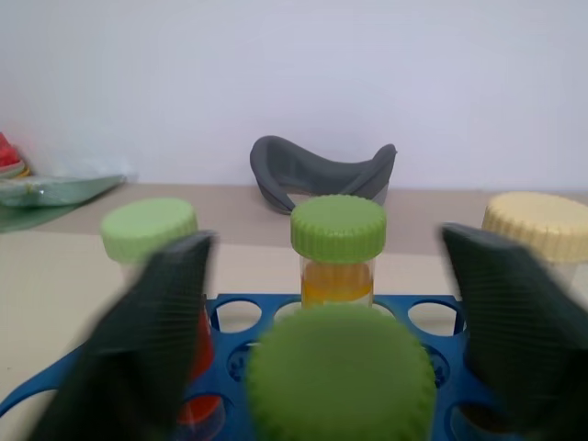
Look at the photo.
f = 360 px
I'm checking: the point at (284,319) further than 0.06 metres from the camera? yes
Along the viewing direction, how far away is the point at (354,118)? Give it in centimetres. About 47.3 centimetres.
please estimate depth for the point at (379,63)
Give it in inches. Looks like 17.4 inches.
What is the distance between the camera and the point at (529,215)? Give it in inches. The depth is 4.3 inches.
